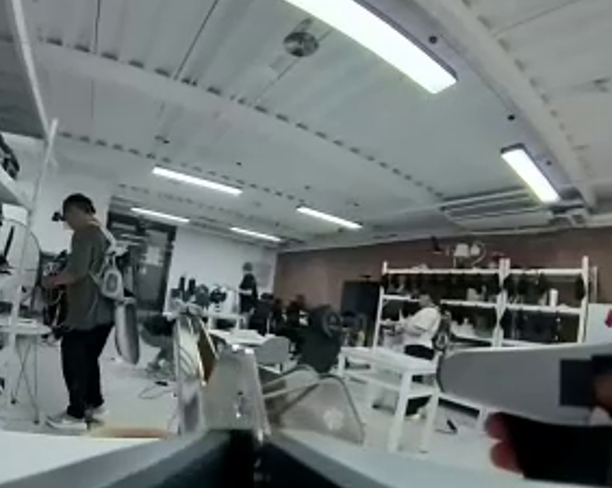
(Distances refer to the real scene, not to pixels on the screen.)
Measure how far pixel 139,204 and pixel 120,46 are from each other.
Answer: approx. 2.65 m
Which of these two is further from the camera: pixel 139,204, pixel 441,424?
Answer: pixel 139,204
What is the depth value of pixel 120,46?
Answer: approx. 2.05 m
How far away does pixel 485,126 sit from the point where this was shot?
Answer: approx. 2.77 m
